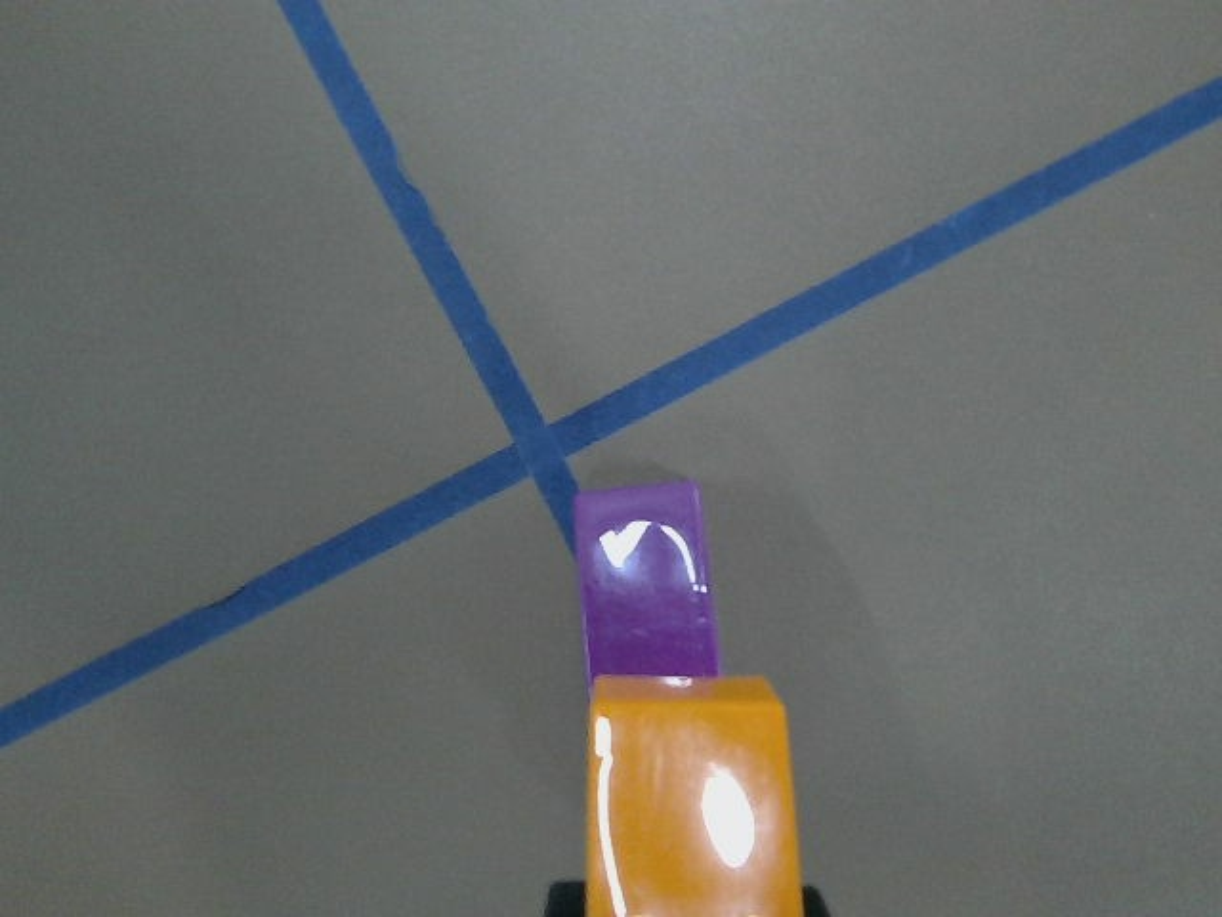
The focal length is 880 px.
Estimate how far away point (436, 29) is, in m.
0.238
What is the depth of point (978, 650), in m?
0.231
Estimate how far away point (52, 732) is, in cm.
24.5
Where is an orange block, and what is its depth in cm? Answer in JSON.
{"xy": [688, 791], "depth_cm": 14.0}
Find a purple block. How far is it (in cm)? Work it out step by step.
Position in the image: (644, 600)
Endpoints: (581, 589), (708, 578)
Apparent span = sqrt((708 - 581)^2 + (589 - 578)^2) = 127 px
Actual span ≈ 3.0 cm
Depth = focal length * actual span / apparent span = 880 * 3.0 / 127 = 20.8 cm
